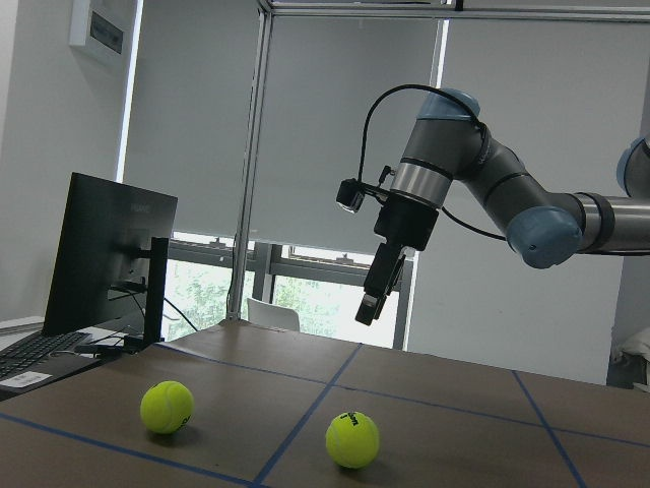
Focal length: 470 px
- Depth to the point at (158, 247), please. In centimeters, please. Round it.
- Approx. 113 cm.
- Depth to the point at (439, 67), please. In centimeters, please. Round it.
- Approx. 244 cm.
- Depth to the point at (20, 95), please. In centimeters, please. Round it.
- Approx. 202 cm.
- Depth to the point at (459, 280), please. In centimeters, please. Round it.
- Approx. 238 cm.
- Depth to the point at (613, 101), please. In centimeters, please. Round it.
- Approx. 225 cm.
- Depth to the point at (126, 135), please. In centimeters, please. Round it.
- Approx. 279 cm.
